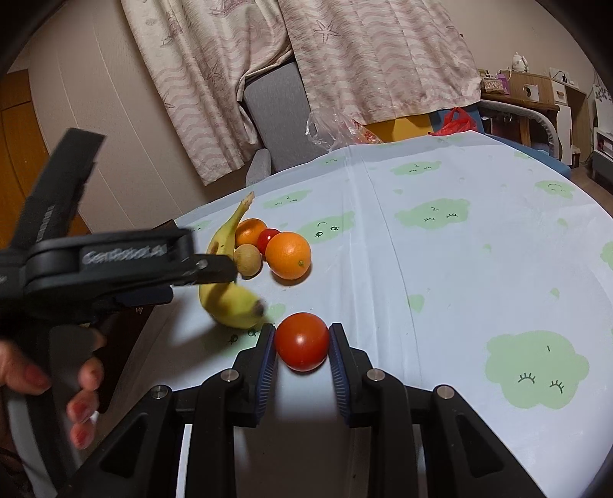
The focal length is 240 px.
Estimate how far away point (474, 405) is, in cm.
6.8
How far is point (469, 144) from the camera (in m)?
0.274
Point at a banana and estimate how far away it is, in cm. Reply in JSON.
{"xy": [233, 305], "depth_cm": 14.2}
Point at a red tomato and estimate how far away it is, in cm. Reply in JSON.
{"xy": [303, 336], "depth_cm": 10.7}
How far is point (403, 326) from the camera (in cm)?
11.6
